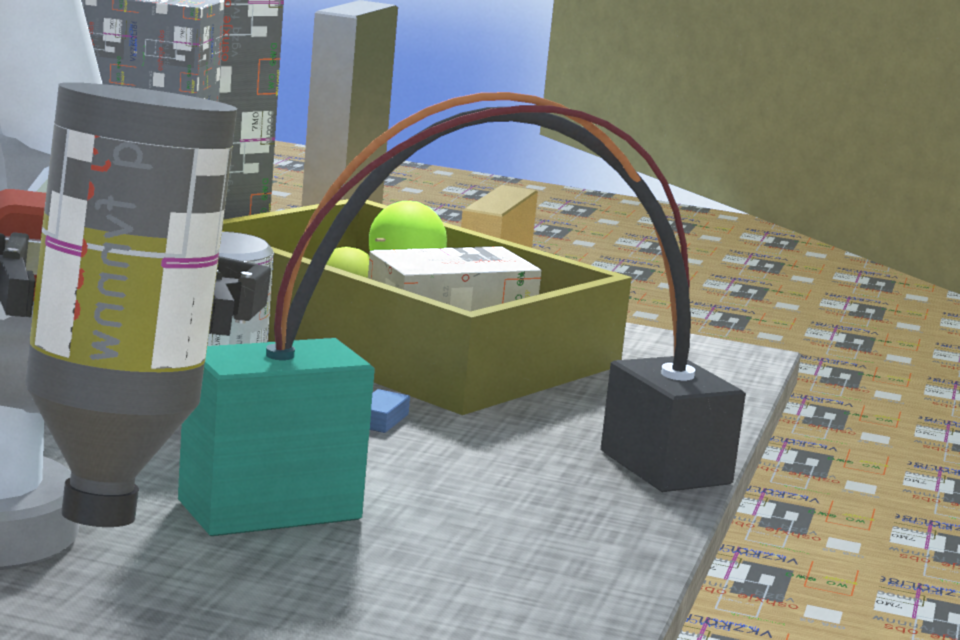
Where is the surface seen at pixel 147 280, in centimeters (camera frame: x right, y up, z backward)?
(-12.8, 1.5, -70.9)

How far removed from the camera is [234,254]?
1.252 metres

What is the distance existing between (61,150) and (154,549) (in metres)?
0.415

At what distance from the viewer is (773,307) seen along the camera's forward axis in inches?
191.96

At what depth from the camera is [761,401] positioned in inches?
56.86

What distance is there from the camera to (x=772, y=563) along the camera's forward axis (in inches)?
127.57

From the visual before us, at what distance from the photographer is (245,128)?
61.07 inches

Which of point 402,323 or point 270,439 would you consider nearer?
point 270,439

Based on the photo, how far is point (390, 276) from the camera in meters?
1.430

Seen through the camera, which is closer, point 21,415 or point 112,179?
point 112,179

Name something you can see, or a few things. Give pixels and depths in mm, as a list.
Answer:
- bottle [125, 282]: 707 mm

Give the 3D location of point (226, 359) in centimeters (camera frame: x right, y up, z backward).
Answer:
(-15.1, -2.3, -109.9)

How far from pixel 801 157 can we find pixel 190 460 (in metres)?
4.773

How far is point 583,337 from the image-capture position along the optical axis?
144.5 cm

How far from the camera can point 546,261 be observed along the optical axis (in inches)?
59.73

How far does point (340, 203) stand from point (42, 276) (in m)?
0.908

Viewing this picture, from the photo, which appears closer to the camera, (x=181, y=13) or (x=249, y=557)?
(x=249, y=557)

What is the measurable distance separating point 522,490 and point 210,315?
50.3cm
